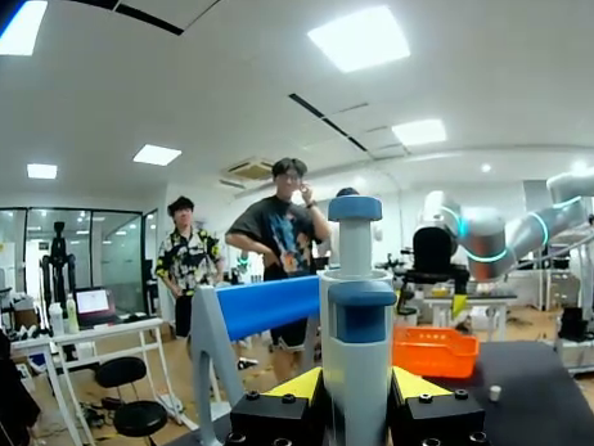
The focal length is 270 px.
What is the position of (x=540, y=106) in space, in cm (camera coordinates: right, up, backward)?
(245.1, 144.8, -186.6)

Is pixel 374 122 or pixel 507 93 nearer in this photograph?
pixel 507 93

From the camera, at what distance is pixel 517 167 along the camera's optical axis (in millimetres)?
3447

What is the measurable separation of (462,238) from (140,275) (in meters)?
6.11

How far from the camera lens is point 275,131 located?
3.26m

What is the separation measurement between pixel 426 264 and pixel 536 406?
14.53 inches

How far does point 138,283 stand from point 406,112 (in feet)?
18.91

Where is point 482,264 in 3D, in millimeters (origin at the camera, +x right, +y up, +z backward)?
(418, -83, -511)

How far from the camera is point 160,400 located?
5.280 feet

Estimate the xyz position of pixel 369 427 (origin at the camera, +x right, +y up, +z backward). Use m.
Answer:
(0.022, -0.071, -0.073)

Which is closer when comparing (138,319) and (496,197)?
(138,319)

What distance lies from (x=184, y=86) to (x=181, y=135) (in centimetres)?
101.6

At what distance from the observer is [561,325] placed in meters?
1.35

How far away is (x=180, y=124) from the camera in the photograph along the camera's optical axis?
9.241 ft

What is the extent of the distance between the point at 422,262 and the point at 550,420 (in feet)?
1.27

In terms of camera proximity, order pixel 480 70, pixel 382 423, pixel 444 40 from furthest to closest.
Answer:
pixel 480 70, pixel 444 40, pixel 382 423

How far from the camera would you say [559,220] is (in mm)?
489

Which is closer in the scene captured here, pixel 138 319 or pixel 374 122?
pixel 138 319

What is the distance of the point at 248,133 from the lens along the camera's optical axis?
3.23m

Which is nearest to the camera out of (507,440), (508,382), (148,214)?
(507,440)

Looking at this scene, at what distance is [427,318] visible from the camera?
3593 millimetres

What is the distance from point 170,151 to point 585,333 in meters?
4.94

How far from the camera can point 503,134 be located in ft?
8.94
